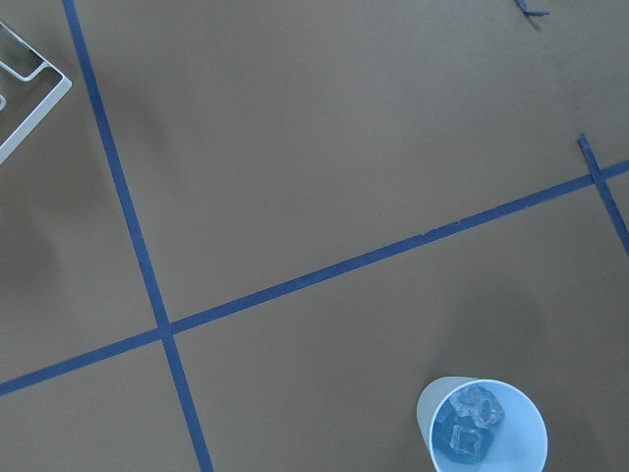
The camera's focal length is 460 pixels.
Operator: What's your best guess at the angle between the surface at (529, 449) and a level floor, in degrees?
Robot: roughly 82 deg
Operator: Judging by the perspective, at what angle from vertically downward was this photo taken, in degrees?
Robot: roughly 8 deg
